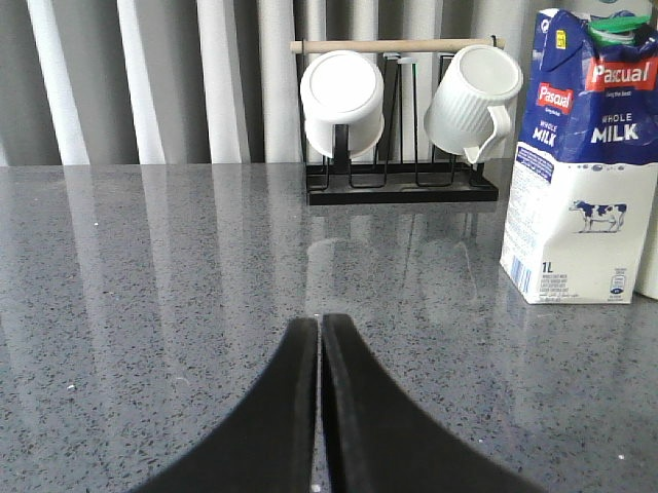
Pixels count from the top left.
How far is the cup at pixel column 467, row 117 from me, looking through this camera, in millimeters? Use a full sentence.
Relative to the camera, the cup at pixel column 467, row 117 sits at a depth of 532mm.
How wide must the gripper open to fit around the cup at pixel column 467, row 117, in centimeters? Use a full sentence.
To fit around the cup at pixel column 467, row 117, the fingers should spread 8.6cm.
